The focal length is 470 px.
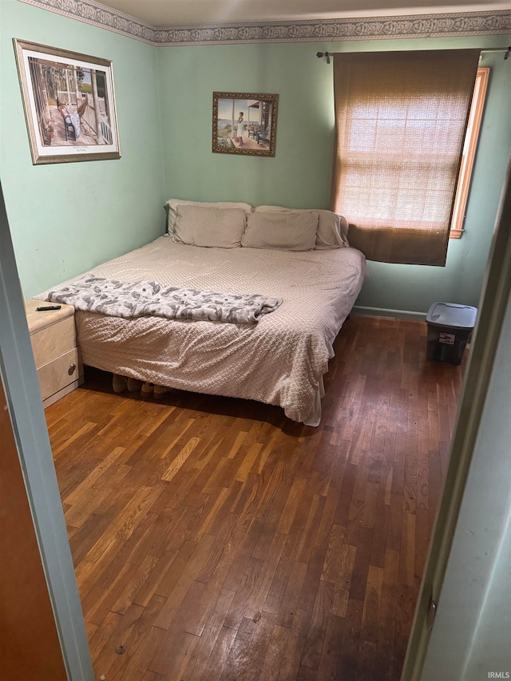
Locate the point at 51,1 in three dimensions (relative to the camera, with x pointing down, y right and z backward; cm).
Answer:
(-210, -126, -293)

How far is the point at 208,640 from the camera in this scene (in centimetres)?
152

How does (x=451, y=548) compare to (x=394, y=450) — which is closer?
(x=451, y=548)

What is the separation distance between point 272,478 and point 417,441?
867 mm

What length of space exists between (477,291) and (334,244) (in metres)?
1.28

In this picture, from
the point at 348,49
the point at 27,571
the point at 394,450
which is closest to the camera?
the point at 27,571

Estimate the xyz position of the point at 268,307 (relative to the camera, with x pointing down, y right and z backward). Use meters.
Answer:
(-0.19, 0.08, -2.74)

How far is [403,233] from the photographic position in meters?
3.94

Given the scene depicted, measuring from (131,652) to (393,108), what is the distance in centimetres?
382

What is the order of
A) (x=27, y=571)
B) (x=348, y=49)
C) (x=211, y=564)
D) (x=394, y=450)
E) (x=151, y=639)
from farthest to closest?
1. (x=348, y=49)
2. (x=394, y=450)
3. (x=211, y=564)
4. (x=151, y=639)
5. (x=27, y=571)

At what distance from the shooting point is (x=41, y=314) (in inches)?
108

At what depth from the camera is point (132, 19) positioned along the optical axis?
3697mm

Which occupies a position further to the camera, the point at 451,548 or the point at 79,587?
the point at 79,587

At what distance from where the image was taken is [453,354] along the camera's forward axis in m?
3.45

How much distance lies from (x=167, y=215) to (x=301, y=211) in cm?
137

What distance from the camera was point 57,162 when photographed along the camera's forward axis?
317 centimetres

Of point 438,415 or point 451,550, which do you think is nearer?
point 451,550

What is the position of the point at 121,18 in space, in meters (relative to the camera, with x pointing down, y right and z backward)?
(-2.44, -1.01, -3.58)

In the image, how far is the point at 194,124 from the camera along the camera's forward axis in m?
4.25

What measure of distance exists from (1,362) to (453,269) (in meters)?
3.85

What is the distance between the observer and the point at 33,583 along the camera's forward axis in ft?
3.52

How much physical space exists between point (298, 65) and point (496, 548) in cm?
408

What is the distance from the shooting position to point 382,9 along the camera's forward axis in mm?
3338
